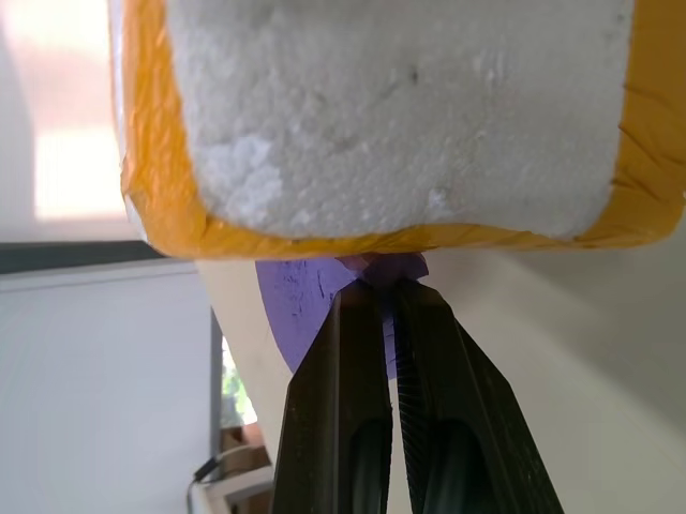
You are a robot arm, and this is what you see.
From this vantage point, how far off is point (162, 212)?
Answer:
About 2.4 inches.
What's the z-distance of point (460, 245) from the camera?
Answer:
Somewhere near 2.7 inches.
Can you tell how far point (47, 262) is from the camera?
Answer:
I'd estimate 30.6 inches.
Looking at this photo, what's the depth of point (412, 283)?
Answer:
About 3.5 inches.
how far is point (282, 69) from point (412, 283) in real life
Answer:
Approximately 1.9 inches.
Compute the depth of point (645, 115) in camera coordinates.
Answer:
About 2.4 inches.
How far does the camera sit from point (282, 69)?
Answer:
Around 2.2 inches.
